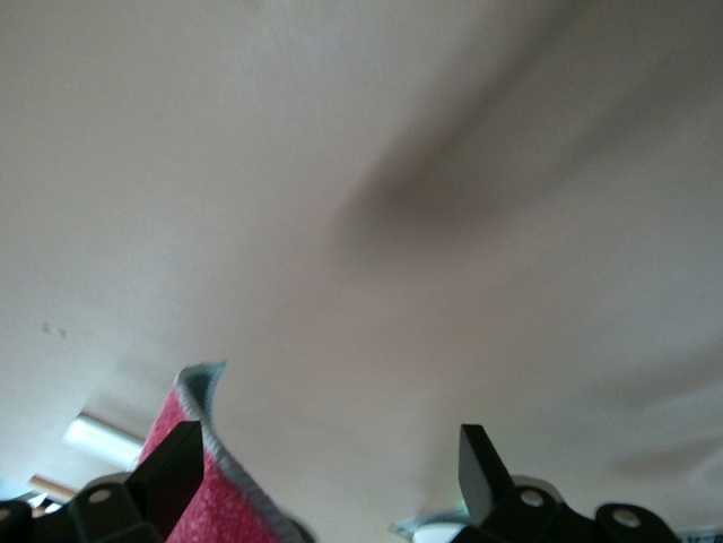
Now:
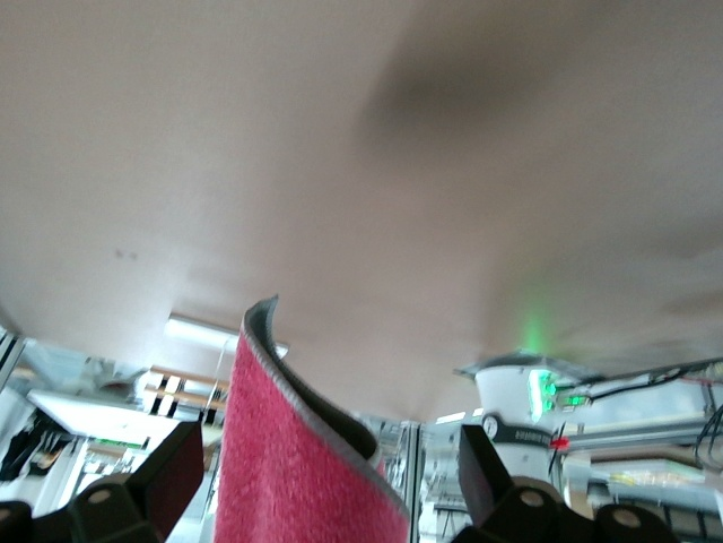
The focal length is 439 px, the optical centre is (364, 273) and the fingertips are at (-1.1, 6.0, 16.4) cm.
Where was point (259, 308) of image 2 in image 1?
[201, 371]
